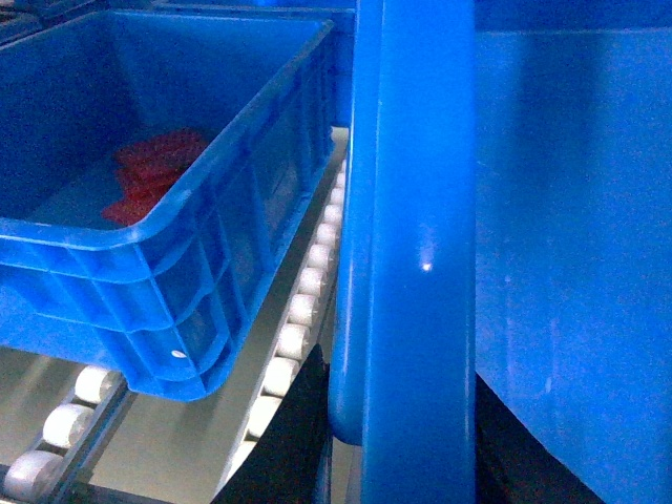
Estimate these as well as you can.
I'd like the distance from the camera to the blue box at column 159, row 210.
(A) 21.0 in
(B) 8.7 in
(C) 13.5 in
=> (B) 8.7 in
Determine the additional camera distance of the spot at pixel column 289, row 140 over the spot at pixel column 427, row 437.
(A) 26.3 in
(B) 13.8 in
=> (B) 13.8 in
The spot at pixel column 218, row 278 — depth?
(A) 11.1 in
(B) 7.9 in
=> (A) 11.1 in
camera to the spot at pixel column 323, row 97 distance pls
(A) 10.3 in
(B) 19.8 in
=> (B) 19.8 in
